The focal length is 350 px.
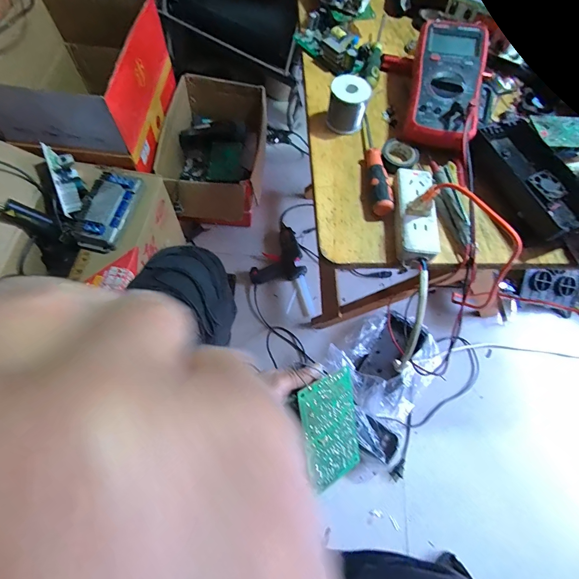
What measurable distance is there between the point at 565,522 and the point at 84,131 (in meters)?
1.388

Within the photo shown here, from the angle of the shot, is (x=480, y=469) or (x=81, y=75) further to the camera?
(x=81, y=75)

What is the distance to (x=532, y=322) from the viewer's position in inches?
38.10

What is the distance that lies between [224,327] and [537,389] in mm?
888

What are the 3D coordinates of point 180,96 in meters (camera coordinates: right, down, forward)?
(-0.317, -0.562, 1.005)

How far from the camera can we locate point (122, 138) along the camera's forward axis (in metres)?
0.754

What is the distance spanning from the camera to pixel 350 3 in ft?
1.762

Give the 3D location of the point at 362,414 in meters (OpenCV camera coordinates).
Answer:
(0.158, 0.272, 0.749)

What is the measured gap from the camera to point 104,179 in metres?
0.697

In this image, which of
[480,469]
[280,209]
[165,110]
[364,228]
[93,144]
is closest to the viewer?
[364,228]

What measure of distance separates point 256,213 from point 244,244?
0.331 ft

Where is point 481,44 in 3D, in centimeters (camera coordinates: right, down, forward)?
(25.8, -32.9, 46.4)

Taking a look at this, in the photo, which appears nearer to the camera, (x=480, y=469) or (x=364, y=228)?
(x=364, y=228)

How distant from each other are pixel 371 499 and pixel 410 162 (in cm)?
71.9

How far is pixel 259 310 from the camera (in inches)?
37.52

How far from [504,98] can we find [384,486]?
2.594 ft

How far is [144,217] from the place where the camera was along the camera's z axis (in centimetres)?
71.0

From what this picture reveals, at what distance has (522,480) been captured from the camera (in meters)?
0.830

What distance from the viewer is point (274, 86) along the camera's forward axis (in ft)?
3.828

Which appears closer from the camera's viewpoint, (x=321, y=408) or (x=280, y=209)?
(x=321, y=408)

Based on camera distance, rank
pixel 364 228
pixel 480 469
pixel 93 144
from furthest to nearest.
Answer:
pixel 480 469
pixel 93 144
pixel 364 228

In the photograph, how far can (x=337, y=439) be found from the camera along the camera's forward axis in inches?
17.63

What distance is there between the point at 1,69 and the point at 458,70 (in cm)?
90.2
